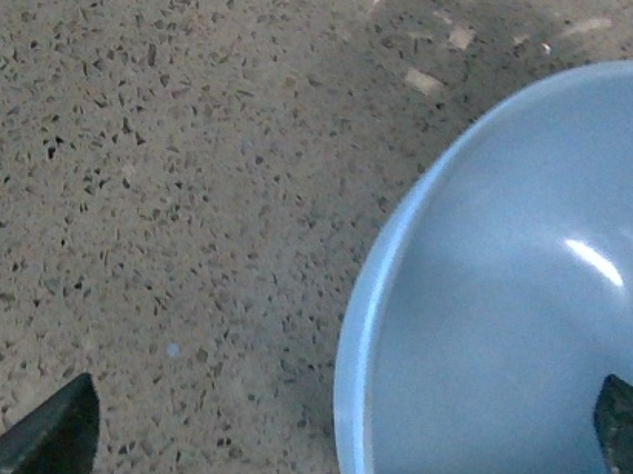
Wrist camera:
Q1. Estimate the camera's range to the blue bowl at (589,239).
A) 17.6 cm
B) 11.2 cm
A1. A)

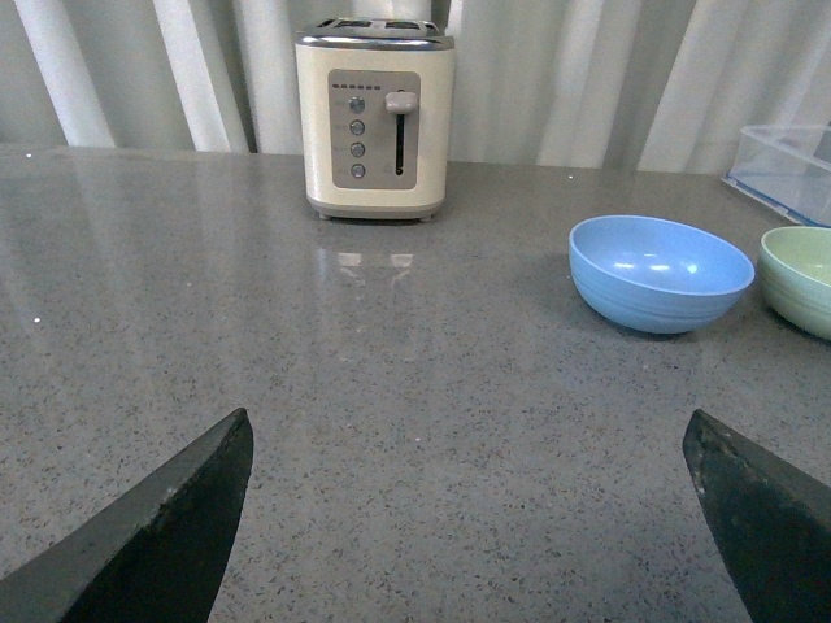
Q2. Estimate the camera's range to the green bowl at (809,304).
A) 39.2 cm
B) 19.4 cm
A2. A)

